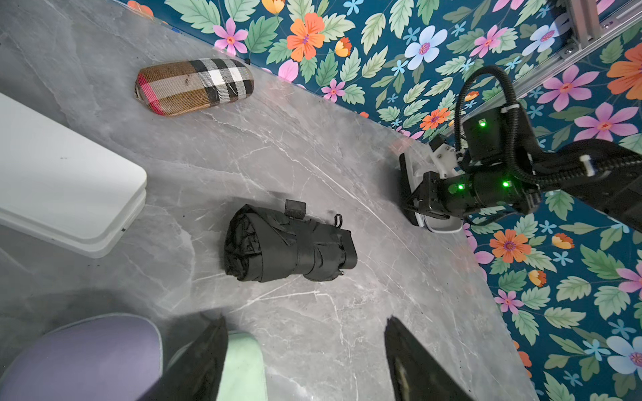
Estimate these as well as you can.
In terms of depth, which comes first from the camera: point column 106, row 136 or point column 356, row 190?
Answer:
Point column 106, row 136
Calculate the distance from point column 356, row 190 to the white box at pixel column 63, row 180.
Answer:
About 39.3 centimetres
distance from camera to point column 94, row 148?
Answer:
About 17.8 centimetres
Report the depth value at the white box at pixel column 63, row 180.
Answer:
About 16.0 centimetres
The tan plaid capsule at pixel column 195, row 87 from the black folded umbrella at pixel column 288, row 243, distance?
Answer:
About 21.7 centimetres
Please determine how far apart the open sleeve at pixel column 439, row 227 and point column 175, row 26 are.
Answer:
About 64.8 centimetres
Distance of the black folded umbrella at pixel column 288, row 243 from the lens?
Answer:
About 24.9 centimetres
